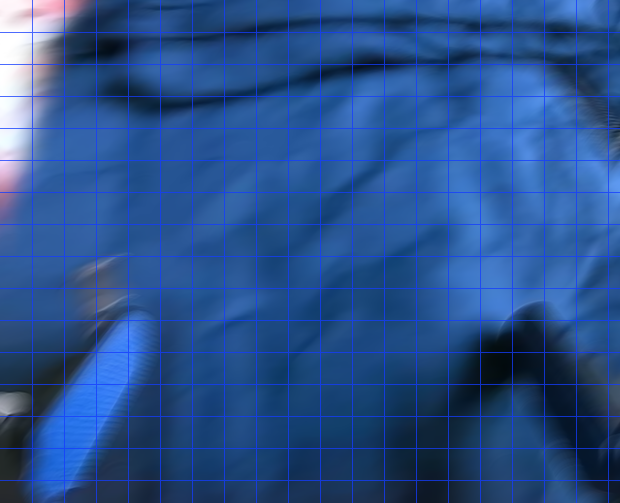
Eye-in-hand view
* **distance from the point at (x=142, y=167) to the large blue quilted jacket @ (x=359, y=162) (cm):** 8.2
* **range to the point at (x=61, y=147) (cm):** 16.6
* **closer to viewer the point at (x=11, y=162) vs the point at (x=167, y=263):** point at (x=167, y=263)
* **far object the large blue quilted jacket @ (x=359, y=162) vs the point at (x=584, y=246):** large blue quilted jacket @ (x=359, y=162)
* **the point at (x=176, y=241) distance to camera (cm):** 14.1
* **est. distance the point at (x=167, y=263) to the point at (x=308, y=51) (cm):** 10.0
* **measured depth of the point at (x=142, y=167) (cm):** 15.9
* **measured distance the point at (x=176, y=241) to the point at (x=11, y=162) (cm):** 15.1
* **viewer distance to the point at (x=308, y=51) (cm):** 16.4
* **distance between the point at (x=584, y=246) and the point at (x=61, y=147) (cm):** 20.8
